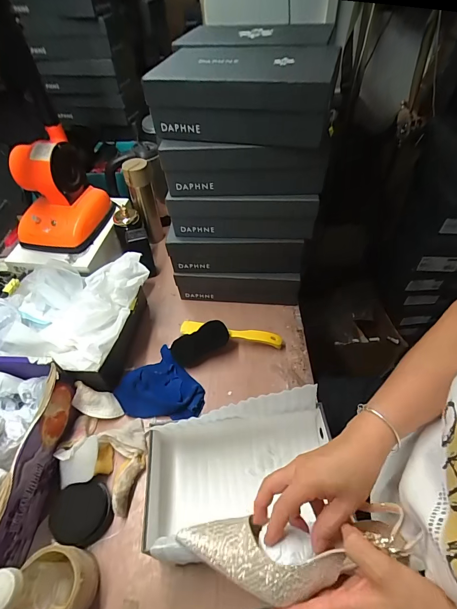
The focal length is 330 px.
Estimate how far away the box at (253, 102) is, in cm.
57.6
